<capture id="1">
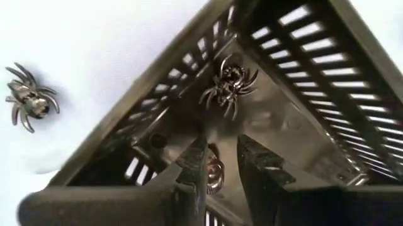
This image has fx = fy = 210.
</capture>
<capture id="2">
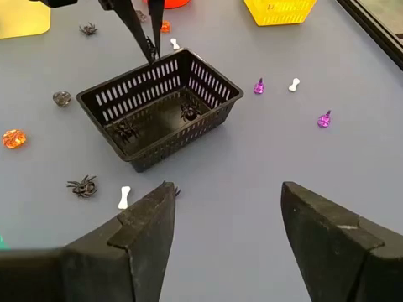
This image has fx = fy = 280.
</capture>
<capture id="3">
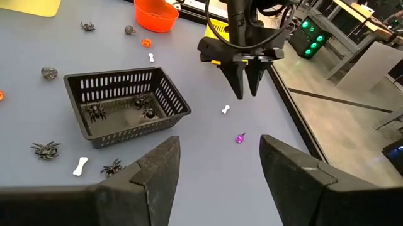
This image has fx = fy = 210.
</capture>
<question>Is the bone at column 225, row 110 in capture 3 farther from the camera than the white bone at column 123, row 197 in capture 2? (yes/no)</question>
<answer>Yes.</answer>
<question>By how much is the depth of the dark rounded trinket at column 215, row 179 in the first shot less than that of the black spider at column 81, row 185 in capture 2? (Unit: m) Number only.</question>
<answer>0.172</answer>
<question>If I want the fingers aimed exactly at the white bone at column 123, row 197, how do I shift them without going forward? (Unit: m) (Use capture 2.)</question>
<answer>left 0.093, down 0.090</answer>
